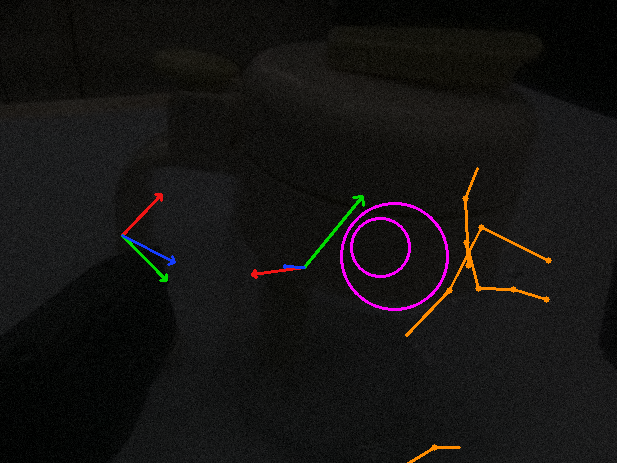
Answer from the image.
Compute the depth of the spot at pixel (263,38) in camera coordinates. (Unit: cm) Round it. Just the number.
161
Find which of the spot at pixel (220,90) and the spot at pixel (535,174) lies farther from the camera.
spot at pixel (535,174)
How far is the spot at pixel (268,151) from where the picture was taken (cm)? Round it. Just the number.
11
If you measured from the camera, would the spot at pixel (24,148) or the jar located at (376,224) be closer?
jar located at (376,224)
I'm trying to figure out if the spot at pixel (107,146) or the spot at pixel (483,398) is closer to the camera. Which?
spot at pixel (483,398)
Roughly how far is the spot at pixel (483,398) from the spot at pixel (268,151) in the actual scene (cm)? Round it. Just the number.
14
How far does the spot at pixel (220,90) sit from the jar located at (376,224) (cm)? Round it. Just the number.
5
